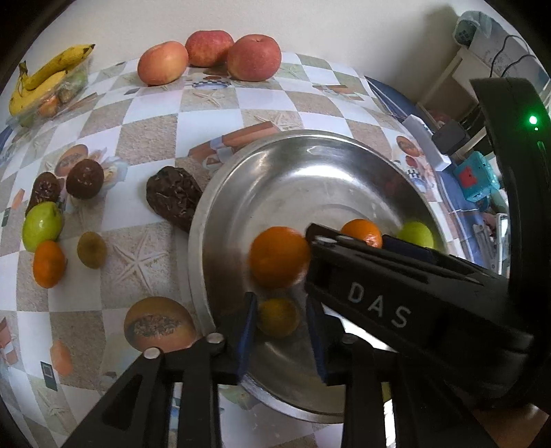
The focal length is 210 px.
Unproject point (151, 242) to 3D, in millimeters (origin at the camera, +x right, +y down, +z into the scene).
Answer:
(-93, 0, 135)

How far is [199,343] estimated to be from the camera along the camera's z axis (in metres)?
0.073

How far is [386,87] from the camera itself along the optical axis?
0.391 metres

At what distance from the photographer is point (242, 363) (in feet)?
0.231

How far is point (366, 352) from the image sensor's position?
2.64 inches

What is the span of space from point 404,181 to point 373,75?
0.425 m

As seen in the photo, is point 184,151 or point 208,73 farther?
point 208,73

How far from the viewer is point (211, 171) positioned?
167 mm

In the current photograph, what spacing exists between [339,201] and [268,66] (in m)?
0.206

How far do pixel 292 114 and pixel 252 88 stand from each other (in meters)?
0.075

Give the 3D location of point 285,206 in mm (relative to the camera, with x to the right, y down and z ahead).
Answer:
(6, -29, 172)

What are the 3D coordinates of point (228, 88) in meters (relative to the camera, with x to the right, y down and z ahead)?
(-0.064, -0.194, 0.211)

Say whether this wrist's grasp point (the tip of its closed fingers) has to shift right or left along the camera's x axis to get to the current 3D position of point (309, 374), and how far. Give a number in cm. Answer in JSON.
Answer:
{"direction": "right", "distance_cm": 2.2}

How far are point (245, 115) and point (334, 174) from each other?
0.111 metres

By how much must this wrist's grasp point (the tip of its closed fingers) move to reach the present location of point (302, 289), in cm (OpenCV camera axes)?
(1.7, 0.0, 2.1)

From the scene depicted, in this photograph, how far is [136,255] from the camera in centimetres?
12.8

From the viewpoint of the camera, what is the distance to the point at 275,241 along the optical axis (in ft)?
0.425

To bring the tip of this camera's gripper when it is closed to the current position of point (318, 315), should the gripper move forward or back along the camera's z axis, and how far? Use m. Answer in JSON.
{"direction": "back", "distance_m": 0.035}

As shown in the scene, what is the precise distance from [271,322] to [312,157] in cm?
14.3

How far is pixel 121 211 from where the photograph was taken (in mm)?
135

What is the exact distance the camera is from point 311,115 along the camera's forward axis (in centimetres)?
21.6

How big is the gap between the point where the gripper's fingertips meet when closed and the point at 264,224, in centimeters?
5.8

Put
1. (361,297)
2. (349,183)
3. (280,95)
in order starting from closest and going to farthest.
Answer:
(361,297), (349,183), (280,95)

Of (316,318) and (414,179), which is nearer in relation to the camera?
(316,318)

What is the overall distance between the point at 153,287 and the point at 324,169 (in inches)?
6.93

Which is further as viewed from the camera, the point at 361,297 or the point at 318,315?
the point at 318,315

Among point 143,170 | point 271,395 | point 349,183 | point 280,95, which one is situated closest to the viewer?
point 271,395
